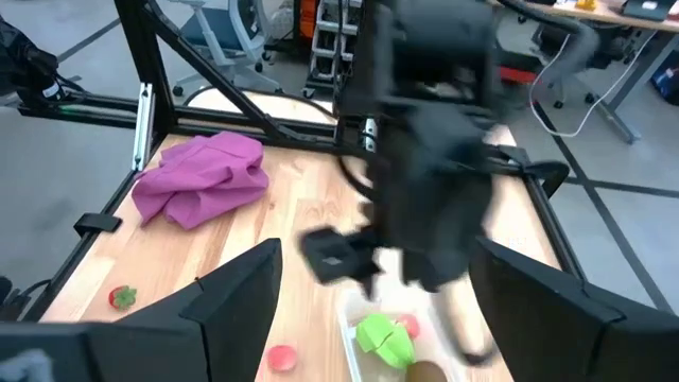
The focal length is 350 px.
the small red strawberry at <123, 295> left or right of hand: left
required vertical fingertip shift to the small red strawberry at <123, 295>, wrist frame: 21.5 cm down
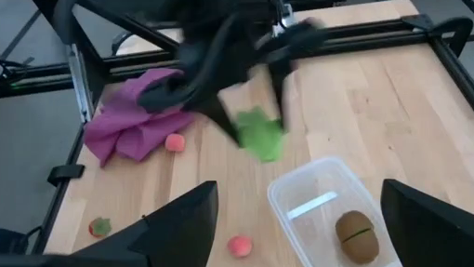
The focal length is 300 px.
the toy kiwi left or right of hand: right
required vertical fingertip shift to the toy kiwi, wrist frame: 17.8 cm down
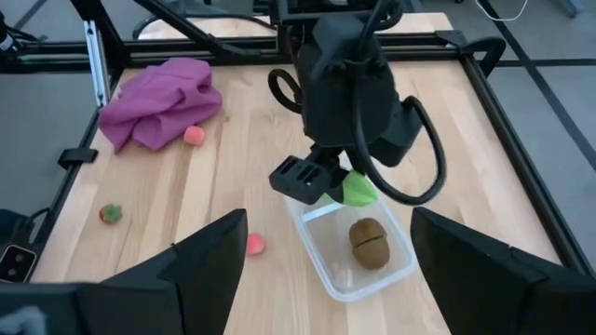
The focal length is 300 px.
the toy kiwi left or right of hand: right
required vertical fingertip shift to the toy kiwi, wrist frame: 15.5 cm down
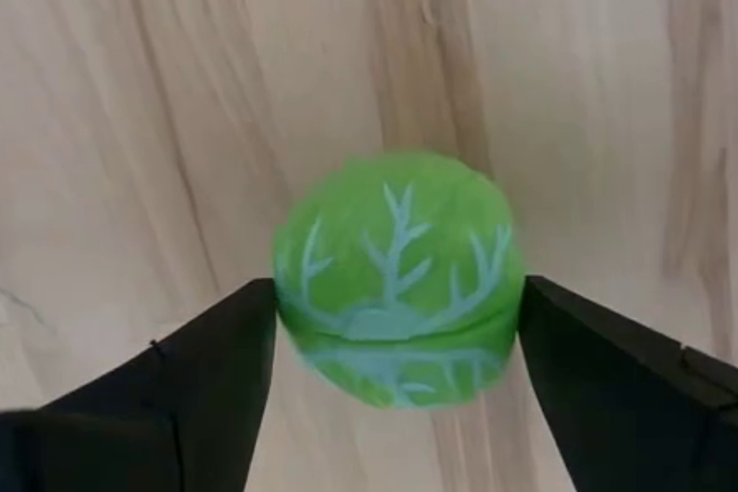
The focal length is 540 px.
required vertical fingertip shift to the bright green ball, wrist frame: 1.4 cm up
